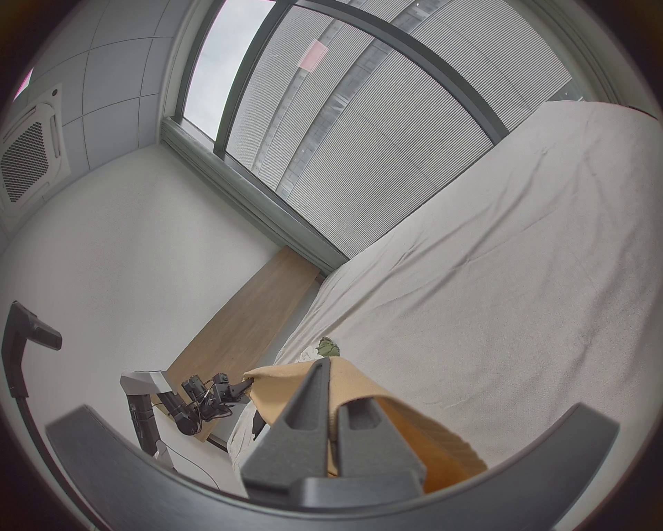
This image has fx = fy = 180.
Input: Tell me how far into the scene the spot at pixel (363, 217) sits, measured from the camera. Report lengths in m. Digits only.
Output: 1.296
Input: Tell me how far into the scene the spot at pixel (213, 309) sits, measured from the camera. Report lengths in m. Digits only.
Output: 1.041
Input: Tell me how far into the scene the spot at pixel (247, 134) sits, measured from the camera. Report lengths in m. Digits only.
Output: 1.228
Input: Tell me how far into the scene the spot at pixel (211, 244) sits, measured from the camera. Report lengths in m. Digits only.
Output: 1.251
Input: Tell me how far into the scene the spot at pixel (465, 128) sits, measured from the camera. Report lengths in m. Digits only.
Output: 0.699
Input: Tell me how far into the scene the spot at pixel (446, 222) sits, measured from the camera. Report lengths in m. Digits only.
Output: 0.580
